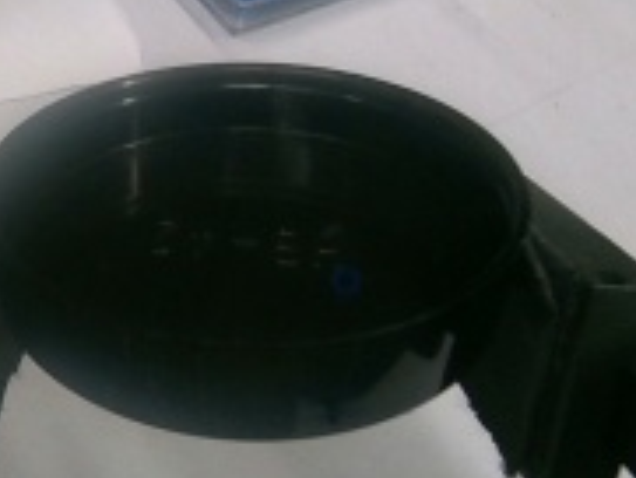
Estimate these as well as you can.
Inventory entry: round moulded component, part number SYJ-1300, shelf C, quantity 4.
Input: State how much farther from the camera the spot at pixel column 426, row 26 is than the spot at pixel column 307, row 237. Roughly is fine.
Output: 15 centimetres
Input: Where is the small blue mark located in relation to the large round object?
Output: Inside the round object
Input: Please report the distance between the lens and the shallow round black cap at pixel column 258, row 240. Roughly is fine.
Output: 12 centimetres
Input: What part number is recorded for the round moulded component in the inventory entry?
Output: SYJ-1300
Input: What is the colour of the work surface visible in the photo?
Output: The work surface is white or pale grey.
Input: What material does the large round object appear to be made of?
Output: Glossy plastic
